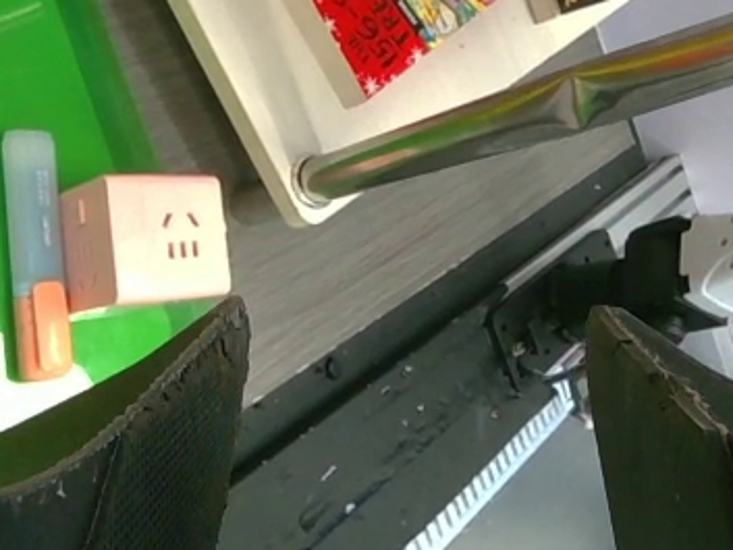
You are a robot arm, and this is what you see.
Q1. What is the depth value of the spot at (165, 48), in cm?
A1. 46.8 cm.

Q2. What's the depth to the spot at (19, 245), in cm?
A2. 39.3 cm.

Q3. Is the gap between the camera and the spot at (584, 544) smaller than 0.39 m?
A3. No.

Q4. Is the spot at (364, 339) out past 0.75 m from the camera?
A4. No.

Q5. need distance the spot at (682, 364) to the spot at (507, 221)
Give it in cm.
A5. 57.8 cm.

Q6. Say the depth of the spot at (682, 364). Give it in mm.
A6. 104 mm.

